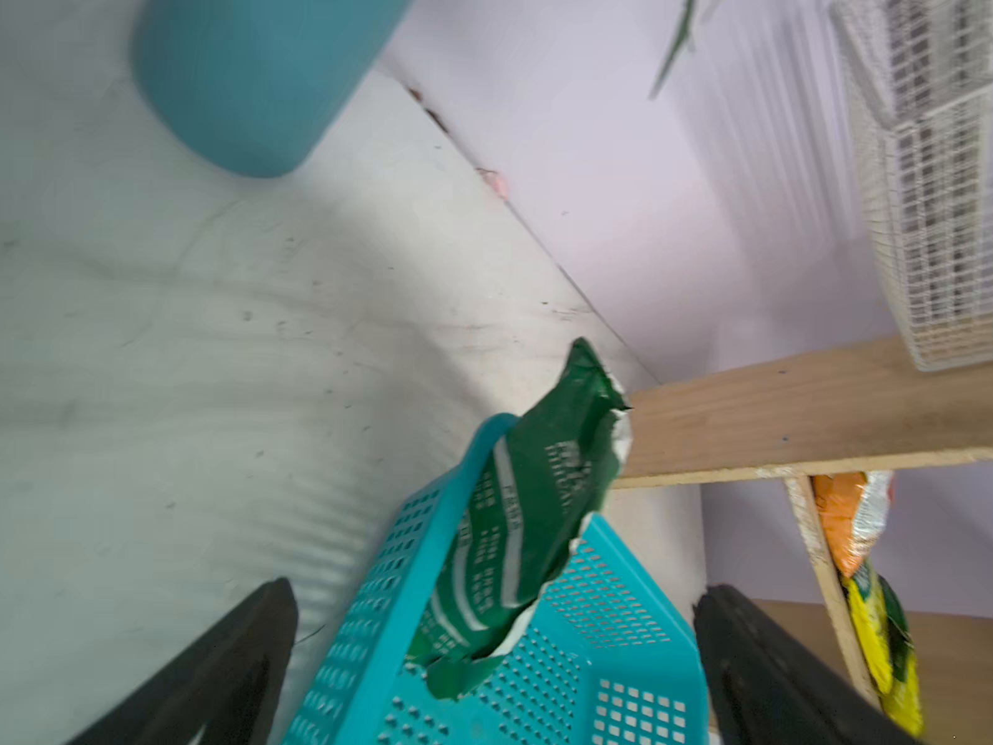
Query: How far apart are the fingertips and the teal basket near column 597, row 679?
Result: 16.2 inches
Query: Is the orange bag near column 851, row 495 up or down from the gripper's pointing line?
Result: down
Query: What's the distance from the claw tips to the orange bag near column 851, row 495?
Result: 16.8 inches
